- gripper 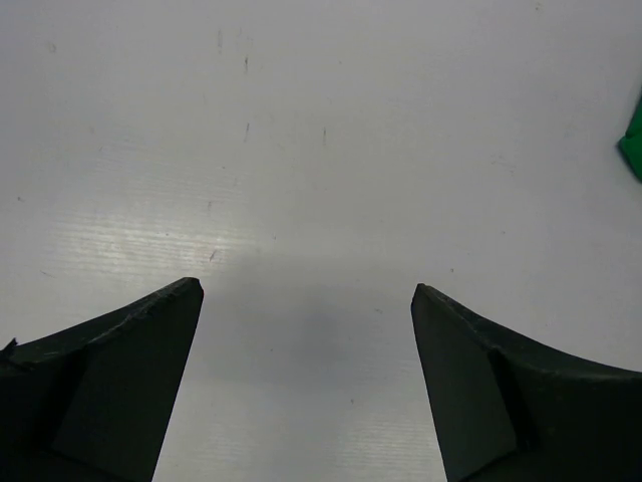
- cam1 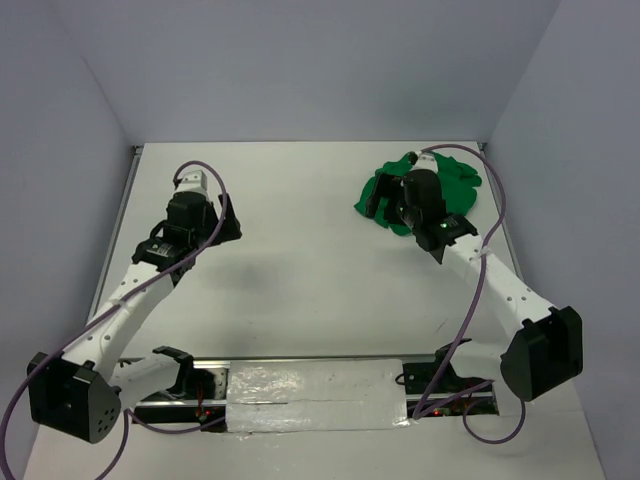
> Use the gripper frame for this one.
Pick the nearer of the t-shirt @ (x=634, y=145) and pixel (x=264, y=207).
Pixel (x=264, y=207).
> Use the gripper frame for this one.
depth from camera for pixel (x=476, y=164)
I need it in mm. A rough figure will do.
357 millimeters.
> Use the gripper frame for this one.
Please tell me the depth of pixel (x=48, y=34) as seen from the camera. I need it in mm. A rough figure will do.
287 millimeters.
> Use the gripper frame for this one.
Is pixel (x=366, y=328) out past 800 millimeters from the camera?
No.
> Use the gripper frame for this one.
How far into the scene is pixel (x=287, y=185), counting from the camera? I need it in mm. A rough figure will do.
319 millimeters.
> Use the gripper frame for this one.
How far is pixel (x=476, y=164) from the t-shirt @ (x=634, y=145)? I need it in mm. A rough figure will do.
166 millimeters.
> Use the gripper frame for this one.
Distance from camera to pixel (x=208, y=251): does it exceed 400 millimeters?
No.
